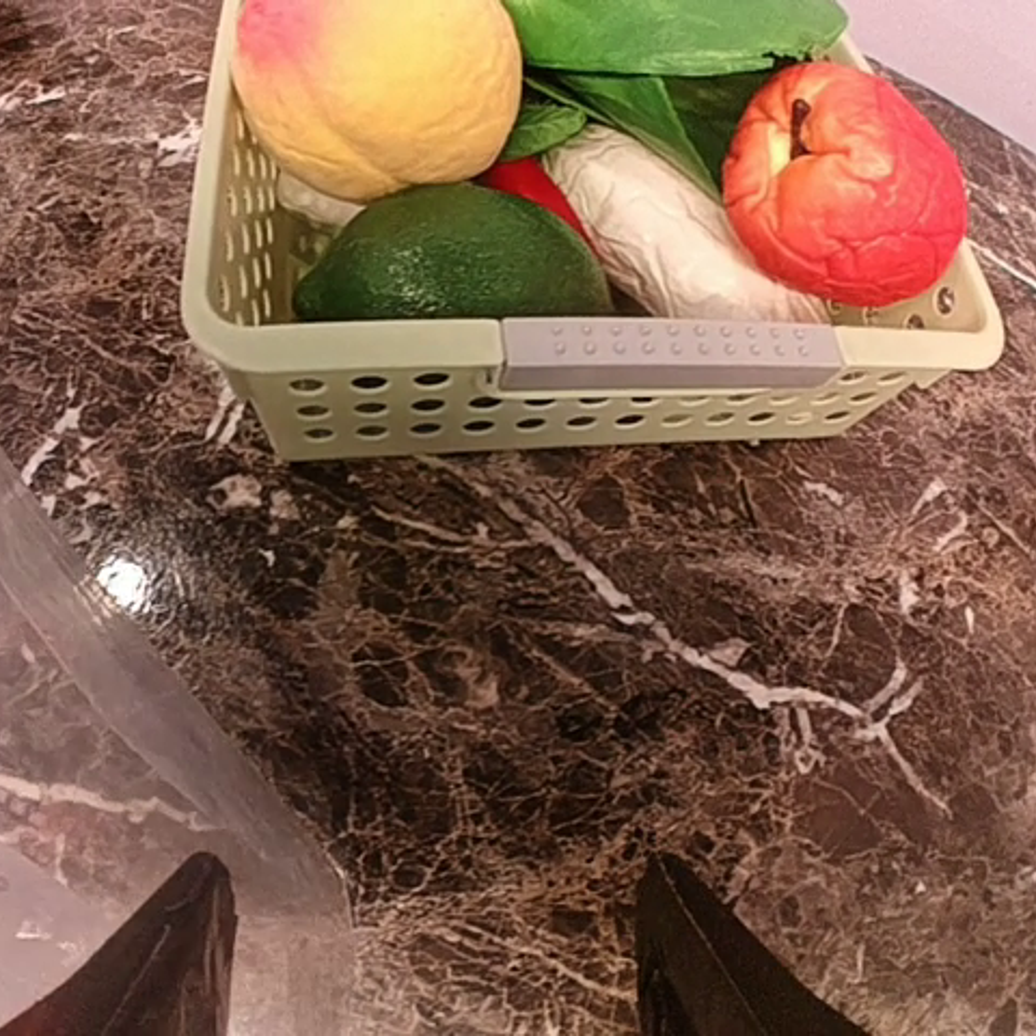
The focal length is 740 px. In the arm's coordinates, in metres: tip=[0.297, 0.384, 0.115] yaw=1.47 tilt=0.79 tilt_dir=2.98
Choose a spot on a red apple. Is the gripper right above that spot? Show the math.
Red apple: pixel (844, 188)
Where the gripper would land: (416, 837)
Error right in the image ≈ 0.096 m
Error up in the image ≈ 0.136 m
Image right, in the arm's axes = (cos(yaw), sin(yaw)) = (cos(1.47), sin(1.47)) = (0.101, 0.995)
Image up, in the arm's axes = (-sin(yaw), cos(yaw)) = (-0.995, 0.101)
Move = error right × image right + error up × image up = 0.096 × (0.101, 0.995) + 0.136 × (-0.995, 0.101) = (-0.126, 0.109) m
Goal = tip + move = (0.297, 0.384) + (-0.126, 0.109) = (0.171, 0.493) m
Length of the move = √((-0.126)² + 0.109²) = 0.167 m
Lined up (within 0.02 m)? 0.167 ≥ 0.02, so no
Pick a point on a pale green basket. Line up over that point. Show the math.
Pale green basket: pixel (810, 365)
Where the gripper would land: (416, 837)
Error right in the image ≈ 0.085 m
Error up in the image ≈ 0.098 m
Image right, in the arm's axes = (cos(yaw), sin(yaw)) = (cos(1.47), sin(1.47)) = (0.101, 0.995)
Image up, in the arm's axes = (-sin(yaw), cos(yaw)) = (-0.995, 0.101)
Move = error right × image right + error up × image up = 0.085 × (0.101, 0.995) + 0.098 × (-0.995, 0.101) = (-0.089, 0.094) m
Goal = tip + move = (0.297, 0.384) + (-0.089, 0.094) = (0.208, 0.478) m
Length of the move = √((-0.089)² + 0.094²) = 0.129 m
Lined up before the move (within 0.02 m)? 0.129 ≥ 0.02, so no
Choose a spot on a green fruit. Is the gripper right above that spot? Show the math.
Green fruit: pixel (460, 249)
Where the gripper would land: (416, 837)
Error right in the image ≈ 0.009 m
Error up in the image ≈ 0.137 m
Image right, in the arm's axes = (cos(yaw), sin(yaw)) = (cos(1.47), sin(1.47)) = (0.101, 0.995)
Image up, in the arm's axes = (-sin(yaw), cos(yaw)) = (-0.995, 0.101)
Move = error right × image right + error up × image up = 0.009 × (0.101, 0.995) + 0.137 × (-0.995, 0.101) = (-0.135, 0.023) m
Goal = tip + move = (0.297, 0.384) + (-0.135, 0.023) = (0.162, 0.407) m
Length of the move = √((-0.135)² + 0.023²) = 0.137 m
Lined up (within 0.02 m)? 0.137 ≥ 0.02, so no
